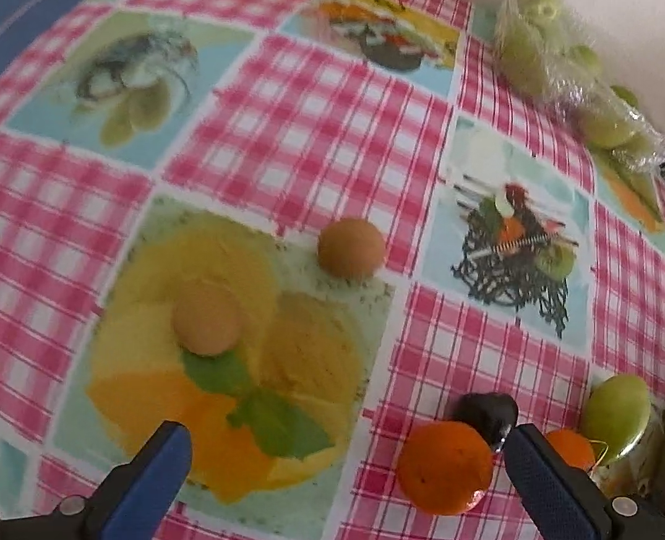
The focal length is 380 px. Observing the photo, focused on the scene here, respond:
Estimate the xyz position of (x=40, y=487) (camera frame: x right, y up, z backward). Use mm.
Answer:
(-119, -82, -100)

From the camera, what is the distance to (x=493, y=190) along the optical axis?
0.201 metres

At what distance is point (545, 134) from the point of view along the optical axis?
0.235m

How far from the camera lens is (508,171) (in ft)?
0.689

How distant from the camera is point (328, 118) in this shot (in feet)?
0.624

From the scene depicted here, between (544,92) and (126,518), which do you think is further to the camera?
(544,92)

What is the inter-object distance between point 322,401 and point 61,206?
5.79 inches

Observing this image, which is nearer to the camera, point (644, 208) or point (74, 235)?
point (74, 235)

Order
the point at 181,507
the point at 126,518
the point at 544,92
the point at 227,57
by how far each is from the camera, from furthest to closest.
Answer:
1. the point at 544,92
2. the point at 227,57
3. the point at 181,507
4. the point at 126,518

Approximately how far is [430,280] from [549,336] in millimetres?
76

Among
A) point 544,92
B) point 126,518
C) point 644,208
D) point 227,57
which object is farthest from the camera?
point 644,208

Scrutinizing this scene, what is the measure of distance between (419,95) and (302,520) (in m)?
0.232

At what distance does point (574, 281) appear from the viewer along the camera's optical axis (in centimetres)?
19.7

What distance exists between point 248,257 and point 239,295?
0.017 m

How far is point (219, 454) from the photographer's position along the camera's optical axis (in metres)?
0.125

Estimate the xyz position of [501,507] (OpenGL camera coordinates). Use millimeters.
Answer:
(80, -110, -140)

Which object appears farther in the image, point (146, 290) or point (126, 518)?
point (146, 290)

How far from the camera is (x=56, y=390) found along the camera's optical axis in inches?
4.59

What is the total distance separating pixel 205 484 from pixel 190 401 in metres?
0.032

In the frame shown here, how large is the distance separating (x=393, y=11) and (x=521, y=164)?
0.538 feet

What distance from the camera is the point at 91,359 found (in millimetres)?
125

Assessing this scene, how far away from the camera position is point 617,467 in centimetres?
16.2

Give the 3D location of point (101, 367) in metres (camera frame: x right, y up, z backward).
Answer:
(-0.091, -0.035, -0.125)
